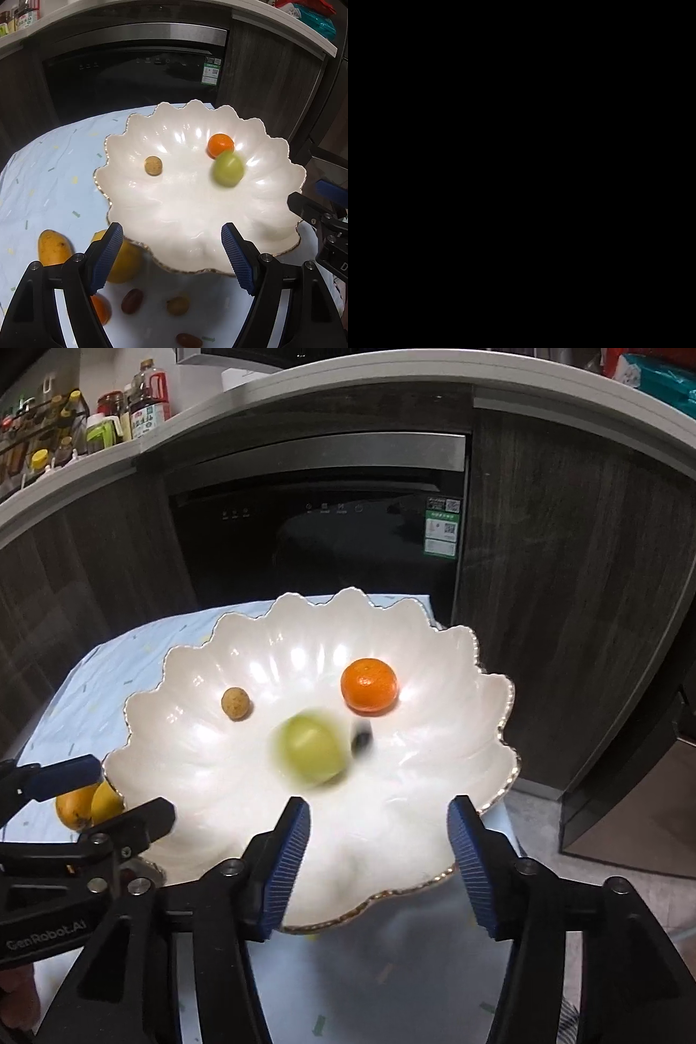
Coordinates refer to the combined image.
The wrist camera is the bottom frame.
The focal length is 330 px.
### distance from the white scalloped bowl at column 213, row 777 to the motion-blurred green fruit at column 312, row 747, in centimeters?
10.0

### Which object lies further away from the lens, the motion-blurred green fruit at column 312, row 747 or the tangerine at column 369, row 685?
tangerine

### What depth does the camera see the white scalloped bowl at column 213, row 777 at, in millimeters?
241

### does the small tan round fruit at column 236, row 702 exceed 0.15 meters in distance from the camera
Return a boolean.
true

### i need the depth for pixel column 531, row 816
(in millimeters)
650

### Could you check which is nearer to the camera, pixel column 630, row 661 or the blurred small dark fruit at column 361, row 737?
blurred small dark fruit at column 361, row 737

